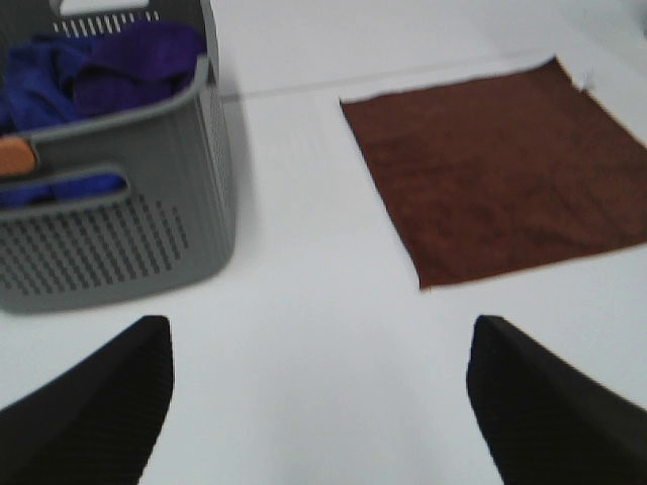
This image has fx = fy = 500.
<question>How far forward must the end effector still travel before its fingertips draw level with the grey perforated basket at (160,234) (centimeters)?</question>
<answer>~29.8 centimeters</answer>
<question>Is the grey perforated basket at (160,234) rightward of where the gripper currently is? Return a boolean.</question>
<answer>False</answer>
